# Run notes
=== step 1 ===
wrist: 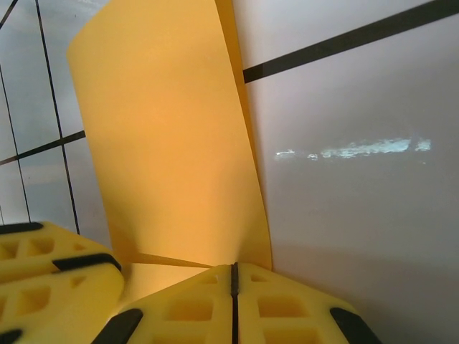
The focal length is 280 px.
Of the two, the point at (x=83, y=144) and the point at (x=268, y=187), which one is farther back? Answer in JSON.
{"result": "point at (x=83, y=144)"}

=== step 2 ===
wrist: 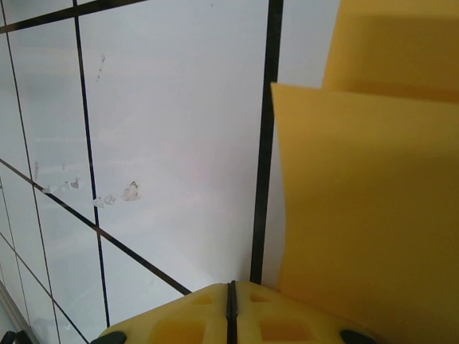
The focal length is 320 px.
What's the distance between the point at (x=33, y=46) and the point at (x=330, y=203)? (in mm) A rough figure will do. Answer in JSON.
{"result_mm": 180}

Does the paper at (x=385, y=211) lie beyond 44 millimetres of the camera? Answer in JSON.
{"result": true}

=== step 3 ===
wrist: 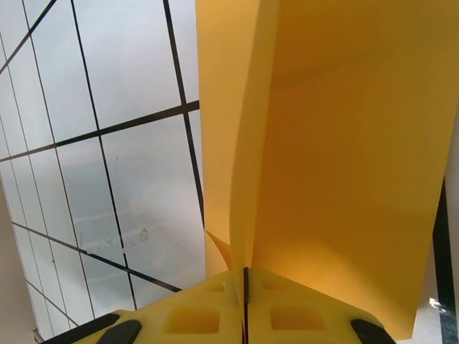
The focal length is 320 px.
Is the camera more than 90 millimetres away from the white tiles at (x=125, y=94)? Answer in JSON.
{"result": true}

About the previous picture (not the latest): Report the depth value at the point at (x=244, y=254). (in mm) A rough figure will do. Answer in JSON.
{"result_mm": 91}

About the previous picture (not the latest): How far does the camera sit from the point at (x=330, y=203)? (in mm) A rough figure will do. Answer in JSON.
{"result_mm": 69}

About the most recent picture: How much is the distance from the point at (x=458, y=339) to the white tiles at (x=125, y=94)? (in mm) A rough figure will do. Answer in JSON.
{"result_mm": 182}

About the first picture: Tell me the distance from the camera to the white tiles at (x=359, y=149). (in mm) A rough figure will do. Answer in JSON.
{"result_mm": 66}

